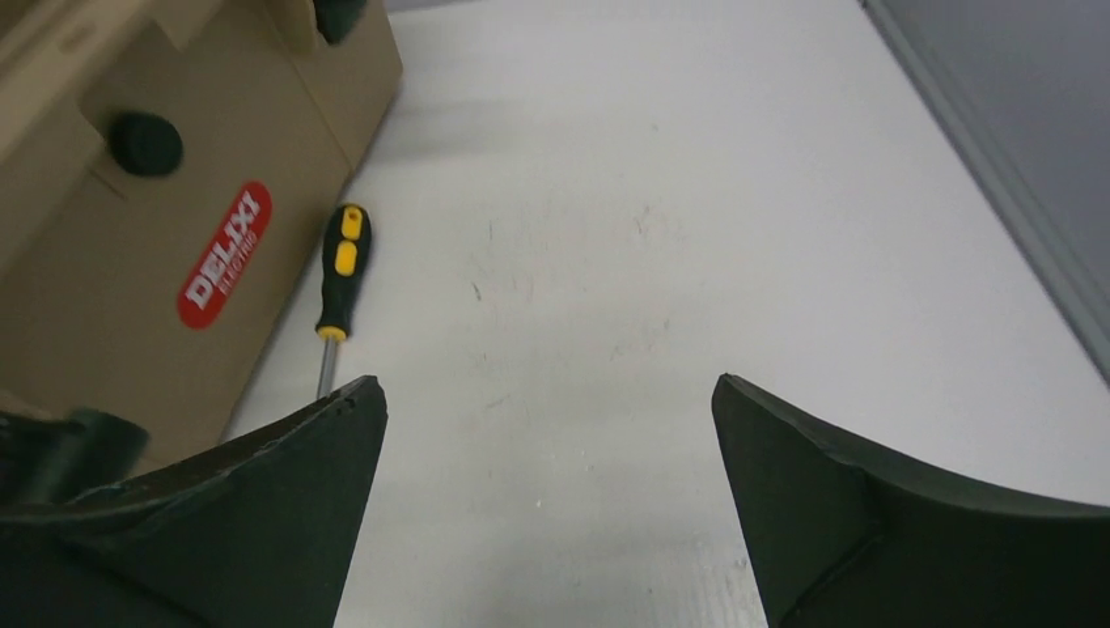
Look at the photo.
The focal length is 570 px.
In camera coordinates, the red label has a depth of 257 millimetres.
A gripper closing on the red label needs an opening of about 21 millimetres.
The depth of the screwdriver is 318 millimetres.
